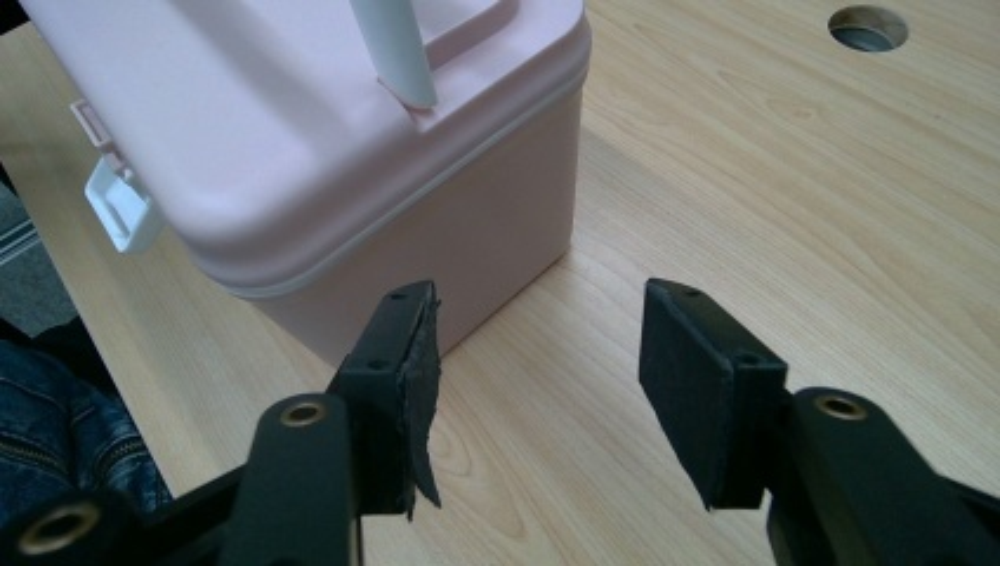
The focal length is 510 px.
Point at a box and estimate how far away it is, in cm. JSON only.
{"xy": [336, 194], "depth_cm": 14.5}
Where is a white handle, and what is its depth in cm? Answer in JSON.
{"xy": [406, 69], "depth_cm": 13.9}
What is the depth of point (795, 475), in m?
0.07
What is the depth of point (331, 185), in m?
0.14
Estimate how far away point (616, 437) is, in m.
0.25
